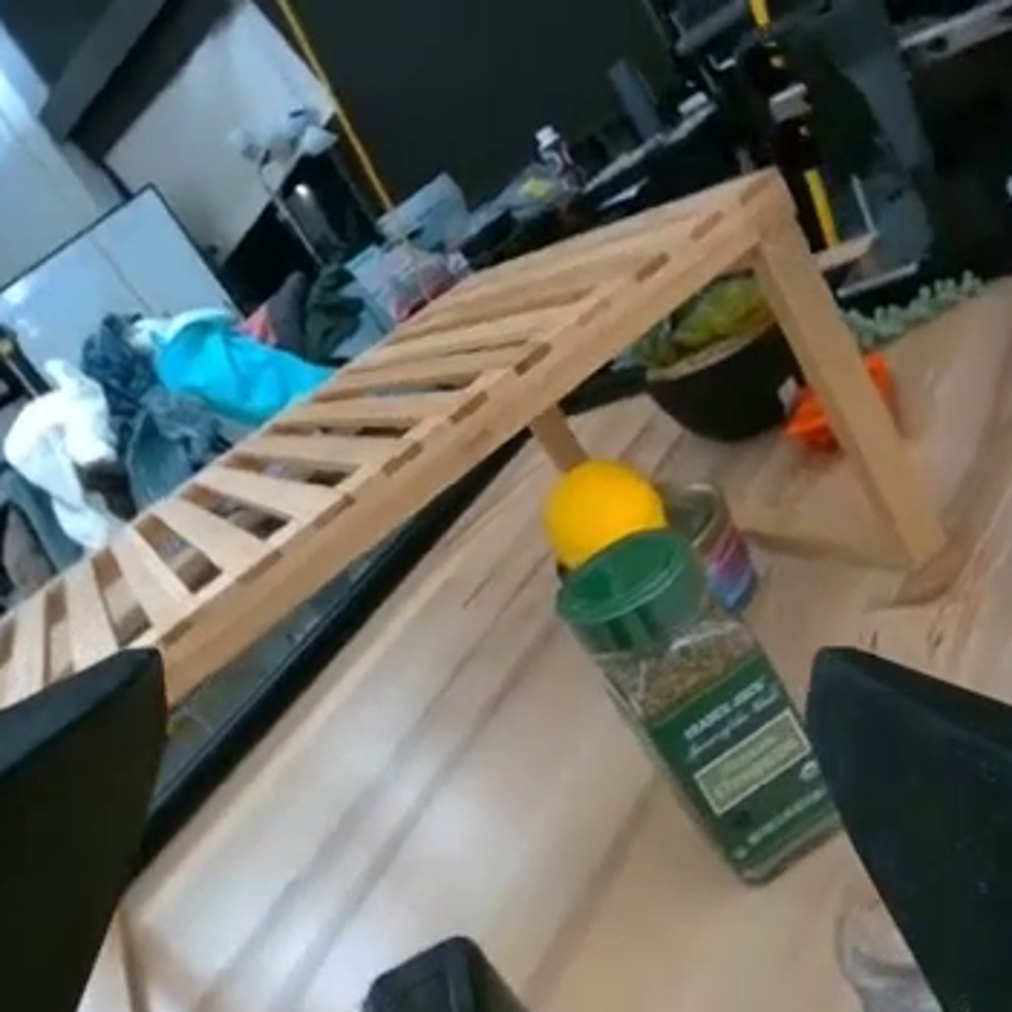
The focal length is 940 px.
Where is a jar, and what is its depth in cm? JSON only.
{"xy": [699, 693], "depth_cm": 26.7}
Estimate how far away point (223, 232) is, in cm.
374.4
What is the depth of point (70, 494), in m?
1.494
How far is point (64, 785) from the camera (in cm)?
7.6
